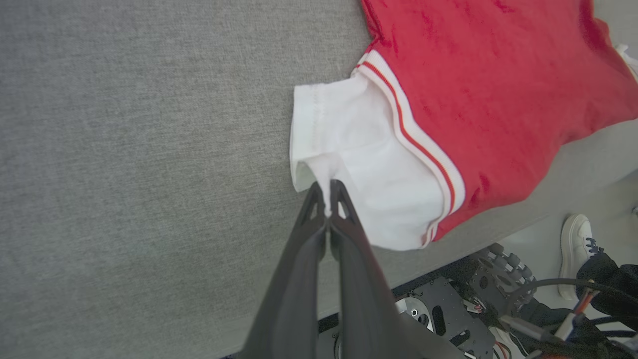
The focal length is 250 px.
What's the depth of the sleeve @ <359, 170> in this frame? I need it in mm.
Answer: 148 mm
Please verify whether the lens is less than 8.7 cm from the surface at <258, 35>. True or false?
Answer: false
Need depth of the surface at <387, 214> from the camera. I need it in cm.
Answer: 14.5 cm
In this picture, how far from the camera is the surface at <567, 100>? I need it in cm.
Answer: 22.6 cm
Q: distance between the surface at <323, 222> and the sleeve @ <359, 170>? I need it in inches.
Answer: 2.9 in
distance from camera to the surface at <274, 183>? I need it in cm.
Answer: 14.7 cm
